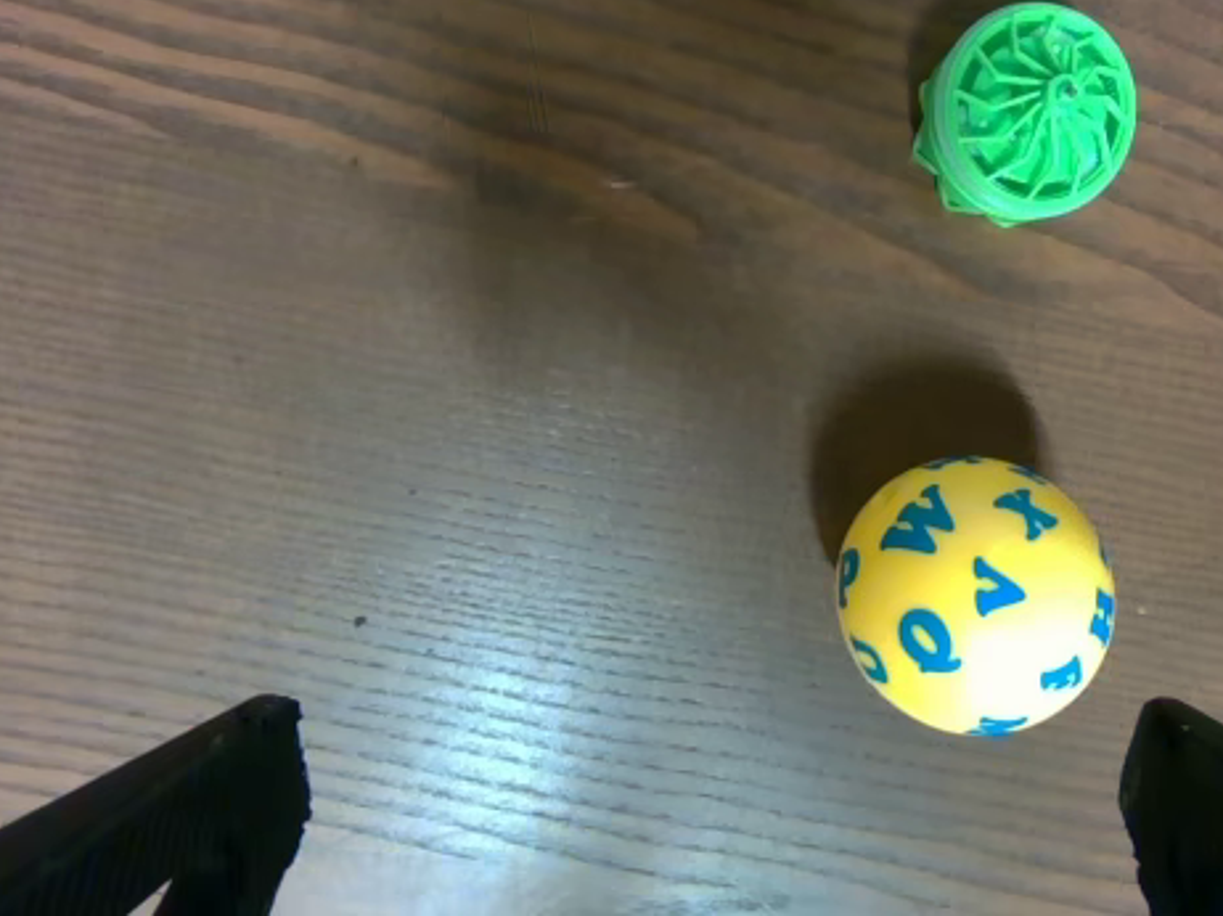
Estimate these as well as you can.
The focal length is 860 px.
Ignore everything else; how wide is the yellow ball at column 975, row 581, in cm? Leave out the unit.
5.9
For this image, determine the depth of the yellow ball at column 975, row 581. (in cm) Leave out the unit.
18.2
